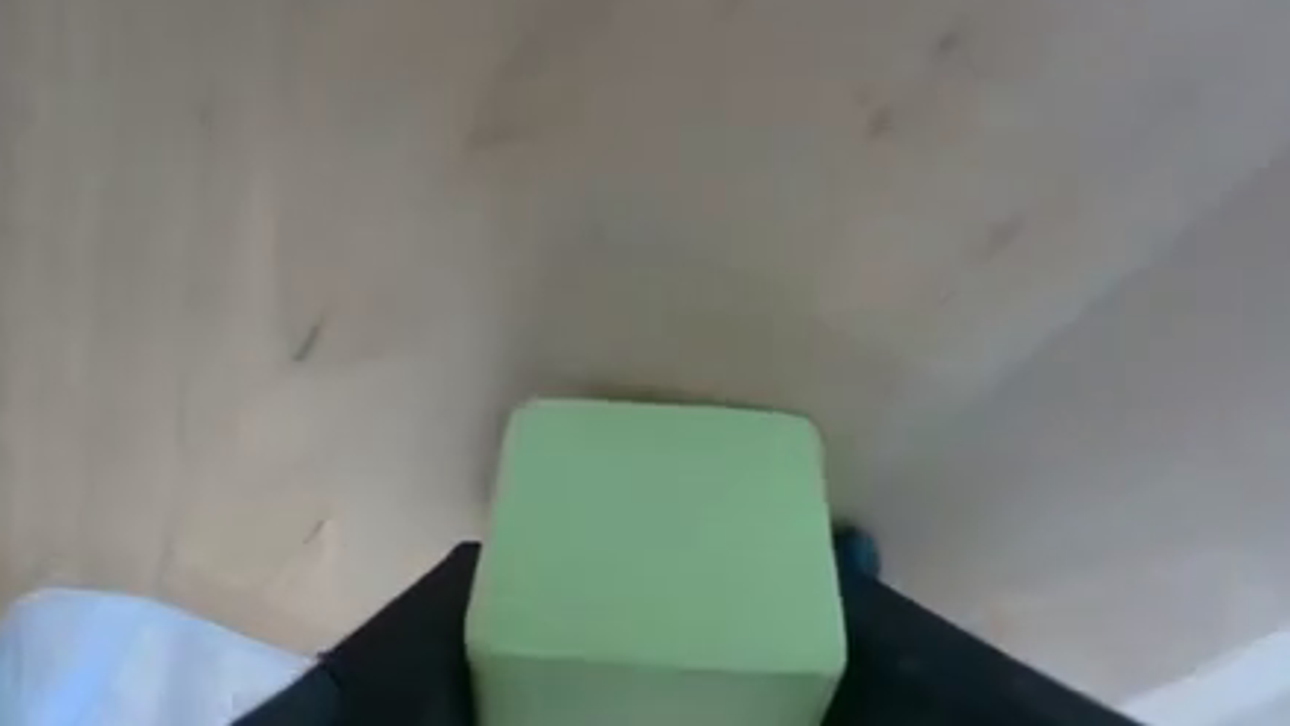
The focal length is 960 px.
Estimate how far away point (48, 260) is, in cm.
9.2
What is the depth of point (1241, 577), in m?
0.097
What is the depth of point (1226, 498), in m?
0.090
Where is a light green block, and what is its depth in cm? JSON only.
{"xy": [650, 621], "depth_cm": 7.9}
